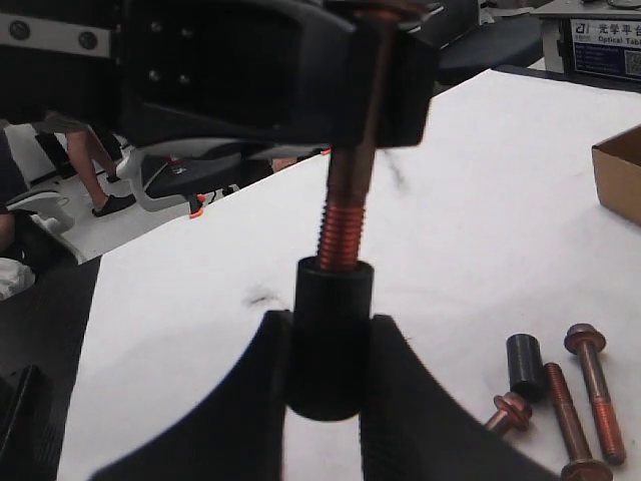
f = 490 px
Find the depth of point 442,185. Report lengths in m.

0.475 m

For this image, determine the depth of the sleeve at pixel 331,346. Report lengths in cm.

11.0 cm

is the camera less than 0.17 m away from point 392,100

yes

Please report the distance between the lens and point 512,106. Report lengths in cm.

56.5 cm

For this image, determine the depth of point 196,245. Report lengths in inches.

22.7 in

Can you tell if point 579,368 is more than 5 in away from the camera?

yes

